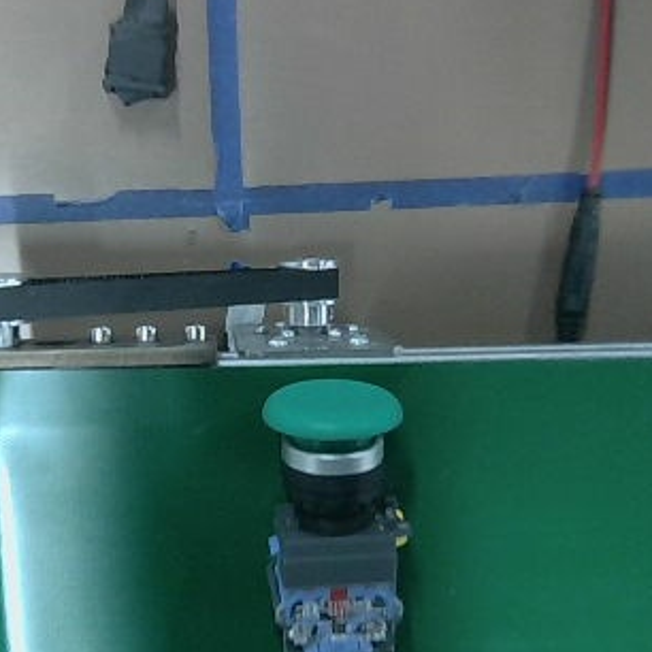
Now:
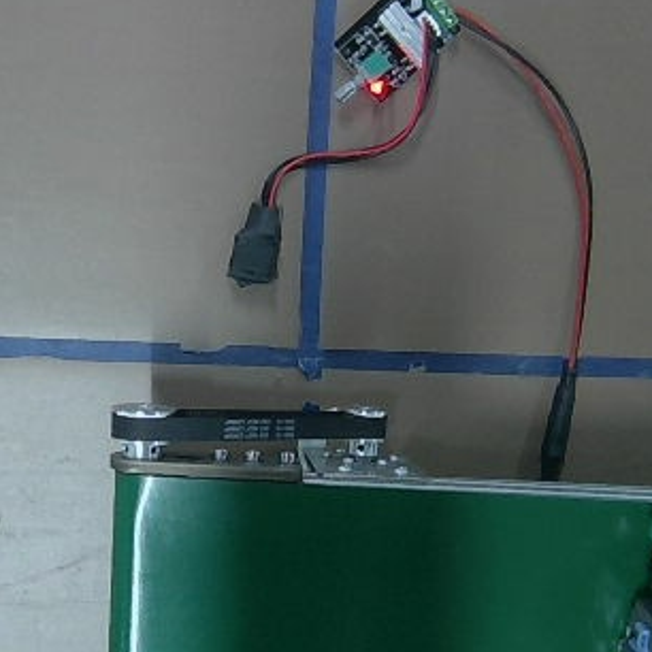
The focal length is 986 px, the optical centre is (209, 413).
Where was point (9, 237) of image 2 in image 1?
out of view
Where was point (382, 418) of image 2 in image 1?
[331, 271]
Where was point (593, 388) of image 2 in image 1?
[623, 214]
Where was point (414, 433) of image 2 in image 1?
[382, 292]
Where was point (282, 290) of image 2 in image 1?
[186, 107]
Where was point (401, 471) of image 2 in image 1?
[359, 342]
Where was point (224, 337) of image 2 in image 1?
[113, 180]
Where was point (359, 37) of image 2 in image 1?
out of view
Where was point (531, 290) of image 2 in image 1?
[532, 81]
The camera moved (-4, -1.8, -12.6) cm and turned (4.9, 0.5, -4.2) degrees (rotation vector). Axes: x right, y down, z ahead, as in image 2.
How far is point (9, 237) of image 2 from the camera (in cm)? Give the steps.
Same point in image 1: out of view, so can't triangulate
Depth by eye ≈ 47.3 cm
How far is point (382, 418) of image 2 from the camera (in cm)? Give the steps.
Same point in image 1: (331, 271)
Lens distortion: small
Corrected for the turn = (331, 271) rotated by (-4.9, -0.5, 4.2) degrees = (328, 365)
Shift in x = 328 - 382 = -54 px
Pixels from centre = 328 - 209 = 119 px
Depth = (focal length × move right - pixels from centre × move ahead) / shift = (986 × (-4) - 119 × (-12.6)) / (-54) = (-3944 - (-1499.4)) / (-54) = -2444.6 / (-54) = 45.3 cm
